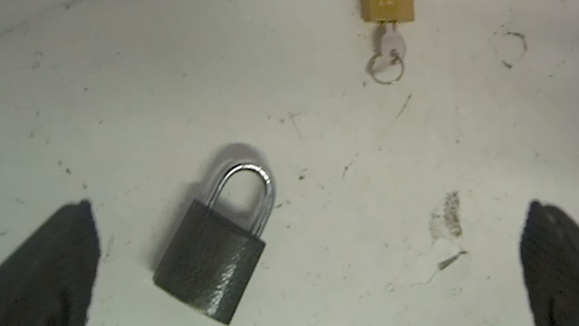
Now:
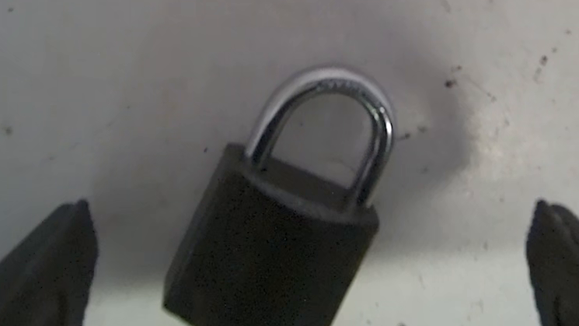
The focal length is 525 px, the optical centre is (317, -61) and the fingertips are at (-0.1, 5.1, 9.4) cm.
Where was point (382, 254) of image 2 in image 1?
[264, 275]
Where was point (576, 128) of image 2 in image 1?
[362, 208]
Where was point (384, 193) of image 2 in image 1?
[269, 234]
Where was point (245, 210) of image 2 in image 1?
[202, 225]
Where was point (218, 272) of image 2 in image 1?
[186, 260]
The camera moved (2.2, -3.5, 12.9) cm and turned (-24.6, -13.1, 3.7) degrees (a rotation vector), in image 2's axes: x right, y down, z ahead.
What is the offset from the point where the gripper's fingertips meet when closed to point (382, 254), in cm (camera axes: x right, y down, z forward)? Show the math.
Same point in image 1: (264, 275)
Lens distortion: small
With the camera's turn undone = (264, 275) rotated by (24.6, 13.1, -3.7) degrees = (397, 12)
Shift in y = 12 − 254 = -242 px
Pixels from centre = 12 − (-61) = 73 px
Depth = (focal length × move down − pixels from centre × move ahead) ÷ shift = (525 × (-3.5) − 73 × 12.9) ÷ (-242) = (-1837.5 − 941.7) ÷ (-242) = -2779.2 ÷ (-242) = 11.5 cm
Right of the camera ≈ 1.4 cm
Down from the camera ≈ 6.4 cm
From the fingertips = (right, down, depth) − fingertips = (1.4, 6.4, 11.5) − (-0.1, 5.1, 9.4) = (1.5, 1.3, 2.1) cm
Between the fingers? no
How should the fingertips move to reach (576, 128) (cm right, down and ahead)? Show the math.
Same point in image 1: (362, 208)
Lens distortion: small, but non-square pixels can throw off triangulation
Depth ≈ 11.4 cm
Right of the camera ≈ 5.6 cm
Down from the camera ≈ 3.8 cm
From the fingertips = (right, down, depth) − fingertips = (5.6, 3.8, 11.4) − (-0.1, 5.1, 9.4) = (5.7, -1.3, 2.0) cm
Between the fingers? no
